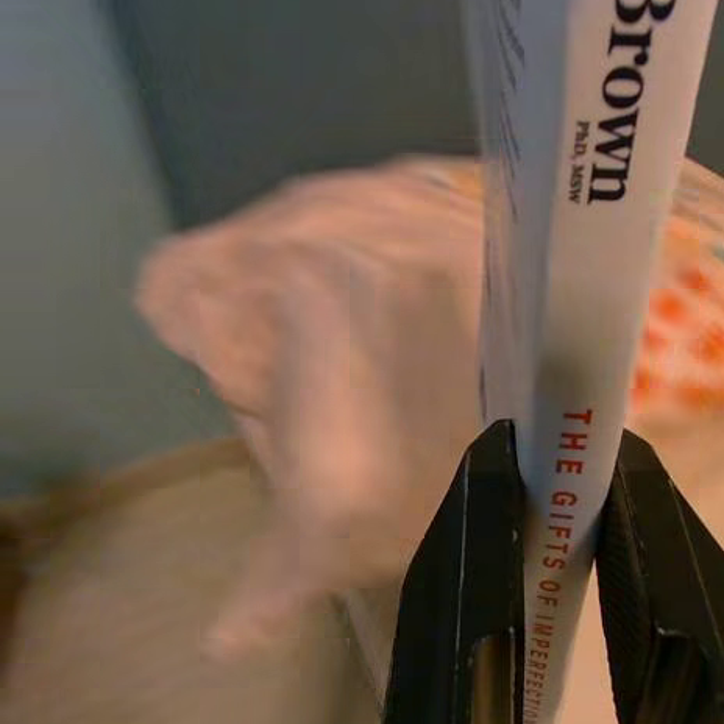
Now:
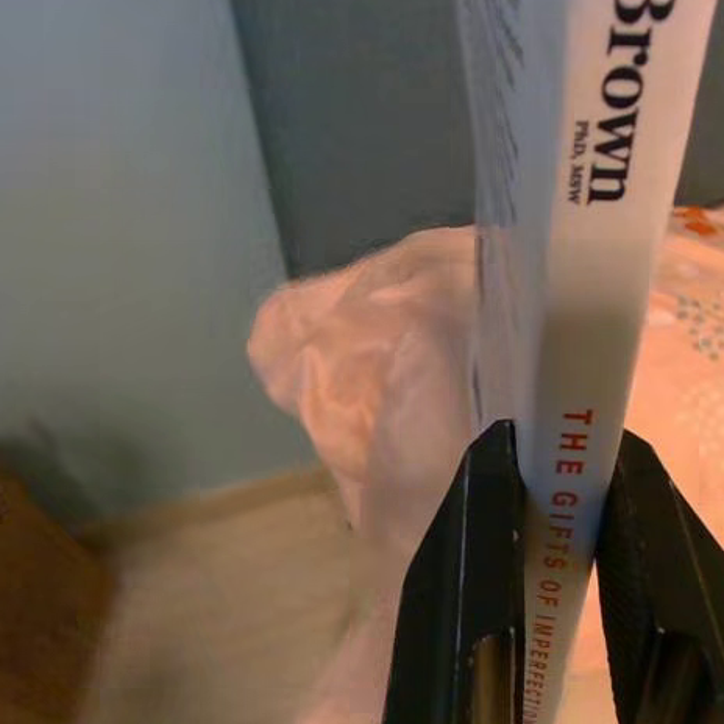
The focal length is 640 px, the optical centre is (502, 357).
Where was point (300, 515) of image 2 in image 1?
[214, 492]
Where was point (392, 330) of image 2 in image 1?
[283, 269]
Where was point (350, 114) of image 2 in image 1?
[226, 68]
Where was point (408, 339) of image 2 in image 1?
[298, 274]
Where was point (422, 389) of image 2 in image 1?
[314, 315]
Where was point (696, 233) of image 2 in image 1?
hidden
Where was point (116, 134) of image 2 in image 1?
out of view
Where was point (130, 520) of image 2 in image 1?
[32, 513]
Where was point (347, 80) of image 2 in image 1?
[220, 33]
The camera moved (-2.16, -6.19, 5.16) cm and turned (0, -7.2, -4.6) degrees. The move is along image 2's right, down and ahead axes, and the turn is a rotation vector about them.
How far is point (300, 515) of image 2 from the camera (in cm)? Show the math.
Same point in image 1: (214, 492)
Lens distortion: small
Corrected for the turn = (214, 492) rotated by (0, 7.2, 4.6) degrees = (297, 466)
Shift in y = 466 - 515 = -49 px
Pixels from centre = 466 - 357 = 109 px
Depth = (focal length * move down - pixels from centre * move ahead) / shift = (640 * (-6.19) - 109 * 5.16) / (-49) = (-3961.6 - 562.44) / (-49) = -4524.04 / (-49) = 92.3 cm
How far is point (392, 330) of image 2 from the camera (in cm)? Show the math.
Same point in image 1: (283, 269)
Lens distortion: small
Corrected for the turn = (283, 269) rotated by (0, 7.2, 4.6) degrees = (377, 258)
Shift in y = 258 - 330 = -72 px
Pixels from centre = 258 - 357 = -99 px
Depth = (focal length * move down - pixels from centre * move ahead) / shift = (640 * (-6.19) - (-99) * 5.16) / (-72) = (-3961.6 - (-510.84)) / (-72) = -3450.76 / (-72) = 47.9 cm
